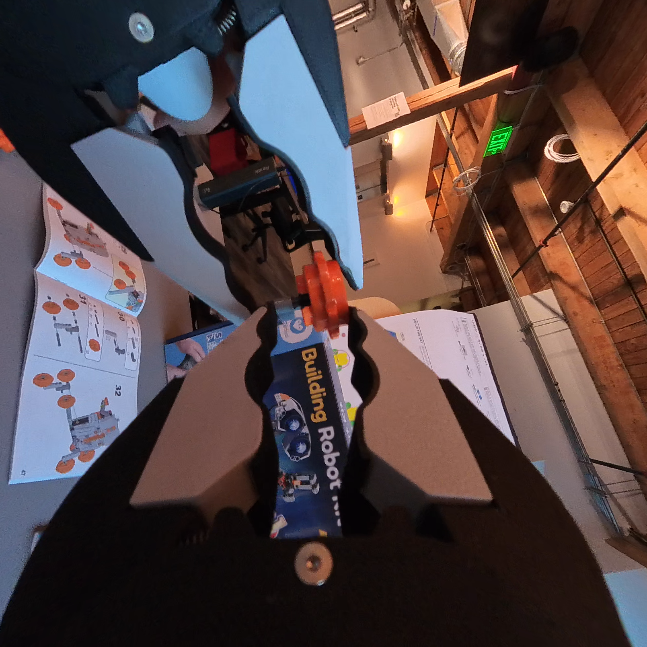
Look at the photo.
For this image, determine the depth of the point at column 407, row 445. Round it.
7 centimeters.
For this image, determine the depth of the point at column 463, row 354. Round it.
58 centimeters.
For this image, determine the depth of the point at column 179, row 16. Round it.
9 centimeters.
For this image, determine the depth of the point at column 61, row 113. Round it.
9 centimeters.
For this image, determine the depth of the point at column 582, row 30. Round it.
293 centimeters.
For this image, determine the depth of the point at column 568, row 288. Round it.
380 centimeters.
